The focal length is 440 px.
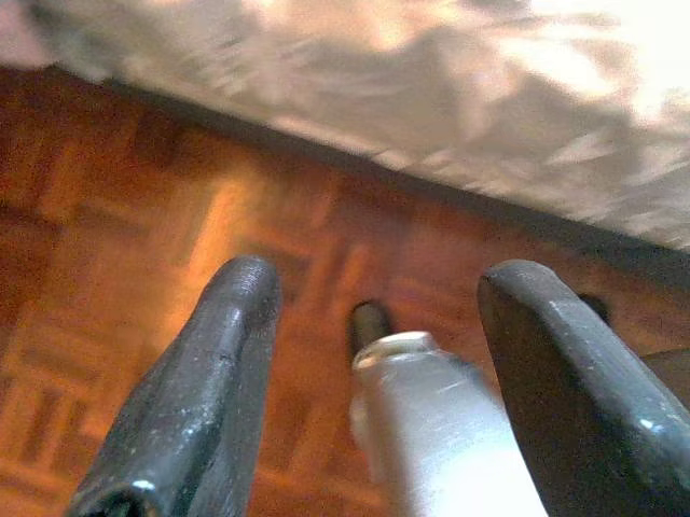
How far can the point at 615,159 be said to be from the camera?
0.29 metres

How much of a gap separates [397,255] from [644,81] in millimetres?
447

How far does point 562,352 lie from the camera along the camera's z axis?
2.66 inches

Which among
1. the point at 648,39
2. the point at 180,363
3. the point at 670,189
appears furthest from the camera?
the point at 670,189

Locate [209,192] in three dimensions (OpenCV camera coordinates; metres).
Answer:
(-0.216, -0.104, 0.678)

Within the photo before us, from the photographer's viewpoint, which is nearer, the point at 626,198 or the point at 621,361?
the point at 621,361

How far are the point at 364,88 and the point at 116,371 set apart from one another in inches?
24.13

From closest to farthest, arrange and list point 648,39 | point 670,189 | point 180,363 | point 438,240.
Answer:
point 180,363
point 648,39
point 670,189
point 438,240

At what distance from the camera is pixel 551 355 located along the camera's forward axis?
7.1 centimetres

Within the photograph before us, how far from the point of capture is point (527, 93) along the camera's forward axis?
0.26m

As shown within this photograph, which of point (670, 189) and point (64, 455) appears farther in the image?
point (64, 455)

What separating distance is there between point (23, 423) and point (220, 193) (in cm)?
48.6

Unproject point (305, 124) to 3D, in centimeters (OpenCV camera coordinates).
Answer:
(-3.5, -11.2, 36.0)

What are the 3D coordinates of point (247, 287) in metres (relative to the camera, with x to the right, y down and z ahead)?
(-0.019, 0.005, 0.084)

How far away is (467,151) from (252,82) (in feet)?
0.56

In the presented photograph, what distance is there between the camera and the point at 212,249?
67.6 cm

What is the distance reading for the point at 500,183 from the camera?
1.177ft

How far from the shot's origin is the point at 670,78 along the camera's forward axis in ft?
0.79

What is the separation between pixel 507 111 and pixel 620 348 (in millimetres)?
242

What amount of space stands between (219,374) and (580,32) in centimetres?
27.2

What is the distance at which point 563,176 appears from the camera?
0.32 meters

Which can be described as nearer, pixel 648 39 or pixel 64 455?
pixel 648 39

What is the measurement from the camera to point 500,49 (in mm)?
249
